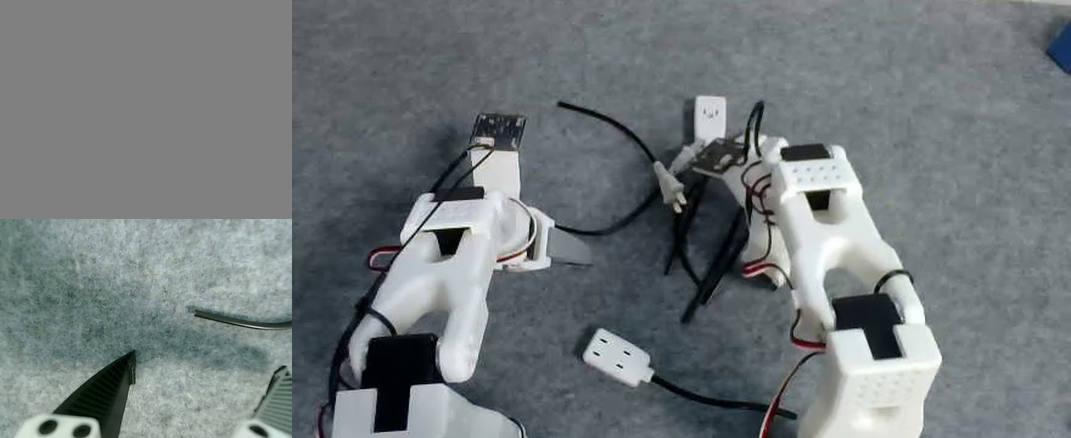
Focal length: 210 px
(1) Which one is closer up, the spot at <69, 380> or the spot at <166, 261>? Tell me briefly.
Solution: The closer one is the spot at <166, 261>.
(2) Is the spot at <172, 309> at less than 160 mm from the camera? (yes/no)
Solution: Yes
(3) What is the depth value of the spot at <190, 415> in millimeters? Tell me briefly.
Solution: It's 125 mm away.
